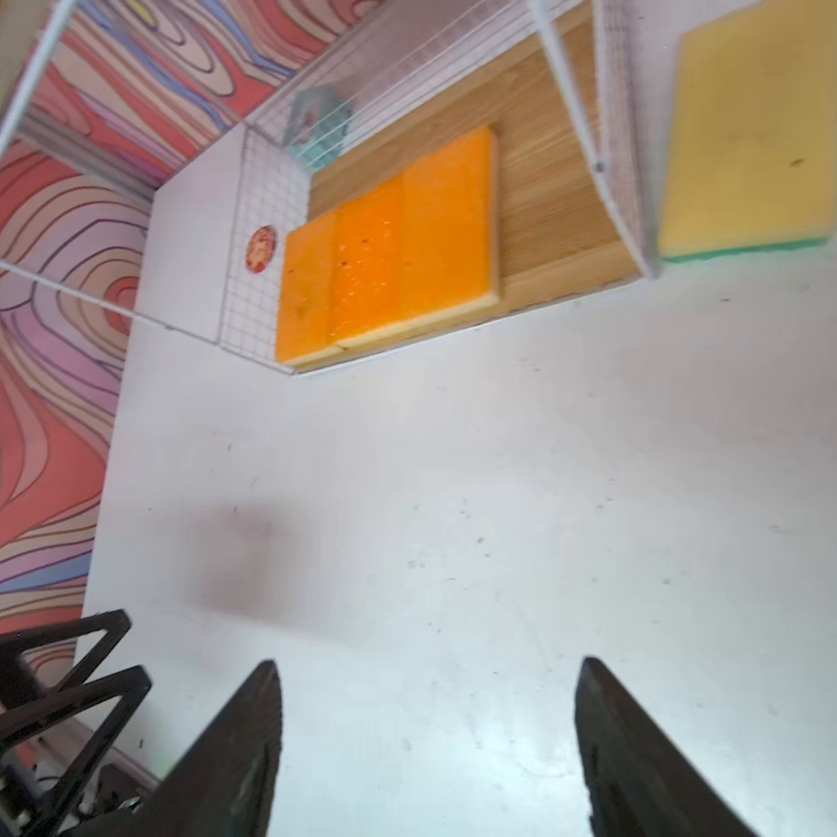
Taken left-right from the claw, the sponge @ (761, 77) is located 17 cm right.
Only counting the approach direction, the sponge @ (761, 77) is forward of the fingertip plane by 21 cm.
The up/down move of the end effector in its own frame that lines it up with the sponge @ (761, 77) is 12 cm up.
